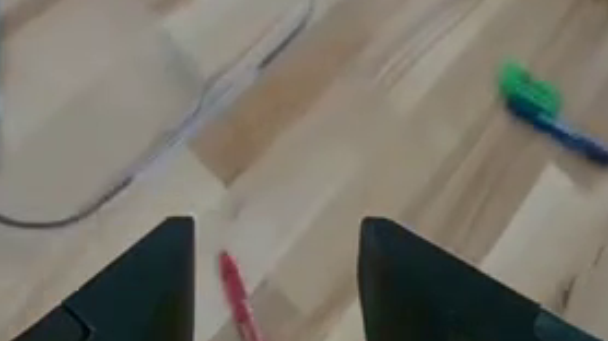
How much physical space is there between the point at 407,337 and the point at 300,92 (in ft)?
1.063

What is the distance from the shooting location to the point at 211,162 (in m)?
0.369

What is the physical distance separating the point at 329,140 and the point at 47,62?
0.523 feet

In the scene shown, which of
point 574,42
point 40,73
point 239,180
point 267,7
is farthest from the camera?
point 574,42

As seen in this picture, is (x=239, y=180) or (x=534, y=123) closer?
(x=239, y=180)

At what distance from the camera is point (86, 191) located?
33.7cm

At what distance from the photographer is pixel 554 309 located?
431mm

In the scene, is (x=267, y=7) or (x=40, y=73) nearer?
(x=40, y=73)

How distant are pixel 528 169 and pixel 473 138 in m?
0.041

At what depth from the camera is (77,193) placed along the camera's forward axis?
1.098 ft

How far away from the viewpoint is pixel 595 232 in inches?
18.20

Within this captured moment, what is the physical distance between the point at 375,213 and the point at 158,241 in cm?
31.3

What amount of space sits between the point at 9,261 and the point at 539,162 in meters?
0.320

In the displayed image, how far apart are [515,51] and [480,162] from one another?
0.092 meters

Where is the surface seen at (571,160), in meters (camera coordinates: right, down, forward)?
(0.169, -0.007, 0.474)

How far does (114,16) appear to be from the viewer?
1.217 ft

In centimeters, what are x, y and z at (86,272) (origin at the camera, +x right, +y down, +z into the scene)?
(-10.2, 4.8, 32.6)

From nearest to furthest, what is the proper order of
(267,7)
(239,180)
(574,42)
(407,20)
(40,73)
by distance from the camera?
(40,73), (239,180), (267,7), (407,20), (574,42)

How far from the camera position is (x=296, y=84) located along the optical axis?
0.406 meters

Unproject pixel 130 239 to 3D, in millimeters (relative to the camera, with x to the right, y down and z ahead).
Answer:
(-85, 33, 339)

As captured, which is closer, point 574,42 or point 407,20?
point 407,20

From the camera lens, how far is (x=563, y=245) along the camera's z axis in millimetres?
449

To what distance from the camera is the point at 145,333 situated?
6.8 cm
